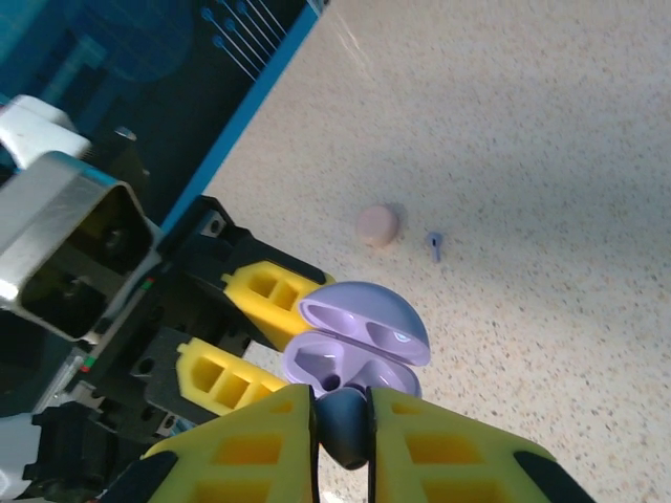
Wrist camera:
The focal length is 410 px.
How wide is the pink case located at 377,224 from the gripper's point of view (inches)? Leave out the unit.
1.8

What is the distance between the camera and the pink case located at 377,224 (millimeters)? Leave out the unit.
450

